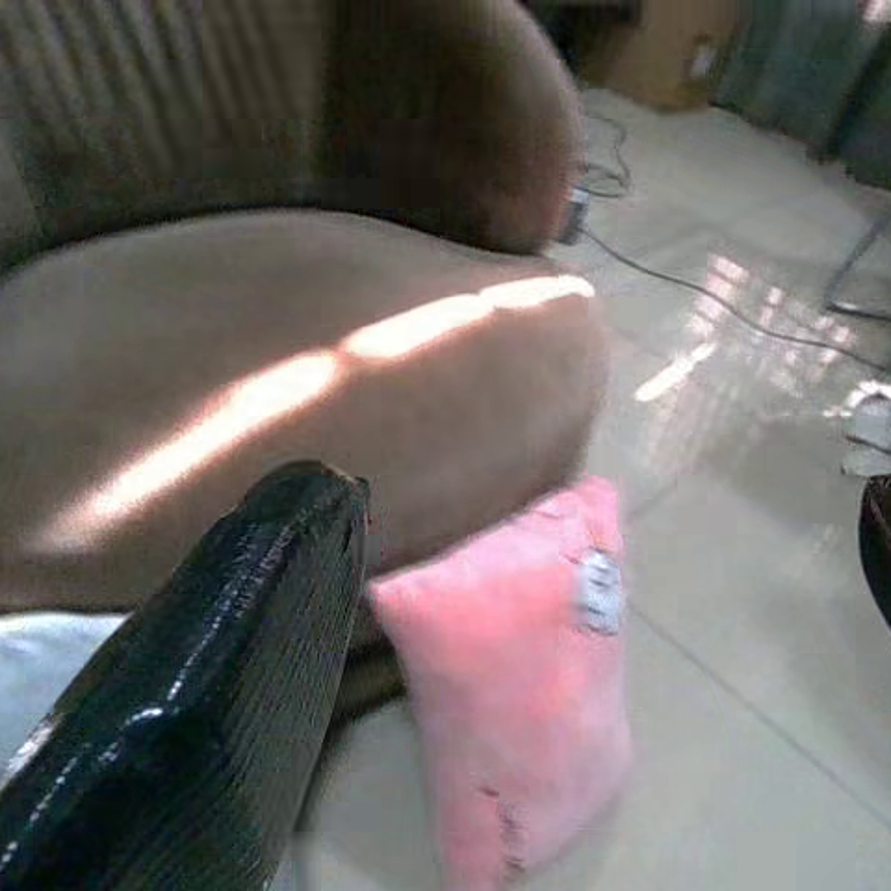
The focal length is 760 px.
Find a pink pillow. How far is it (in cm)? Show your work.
Location: (522, 715)
Edge pixels: (416, 717), (624, 661)
Apparent size = √((624 - 416)² + (717 - 661)²) = 215 px
Actual size ≈ 20.0 cm
Distance = focal length · actual size / apparent size = 760 · 20.0 / 215 = 70.7 cm
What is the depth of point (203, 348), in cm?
65.0
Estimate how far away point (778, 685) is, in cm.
100.5
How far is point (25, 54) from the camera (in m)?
0.685
